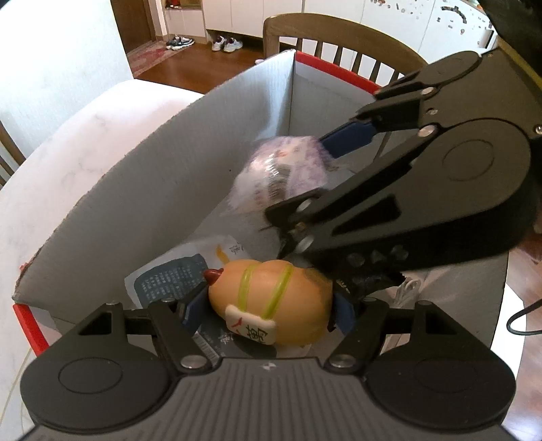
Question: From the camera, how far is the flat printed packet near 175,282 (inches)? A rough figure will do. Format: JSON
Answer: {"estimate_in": 6}

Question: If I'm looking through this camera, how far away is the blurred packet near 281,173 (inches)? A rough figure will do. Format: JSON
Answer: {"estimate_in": 6}

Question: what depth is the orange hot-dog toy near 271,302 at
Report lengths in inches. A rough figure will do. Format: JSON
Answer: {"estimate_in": 5}

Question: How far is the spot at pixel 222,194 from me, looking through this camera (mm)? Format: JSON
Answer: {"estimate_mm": 230}

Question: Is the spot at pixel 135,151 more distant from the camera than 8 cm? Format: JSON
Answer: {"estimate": true}

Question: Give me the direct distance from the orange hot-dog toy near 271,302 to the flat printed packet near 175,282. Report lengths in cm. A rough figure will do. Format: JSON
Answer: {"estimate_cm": 7}

